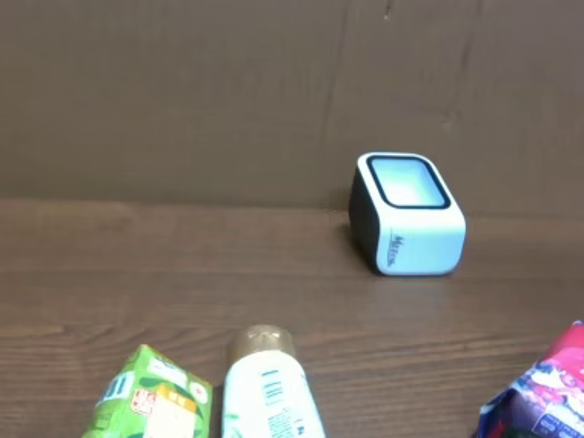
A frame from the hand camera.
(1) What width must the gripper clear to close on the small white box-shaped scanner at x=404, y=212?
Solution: 110 mm
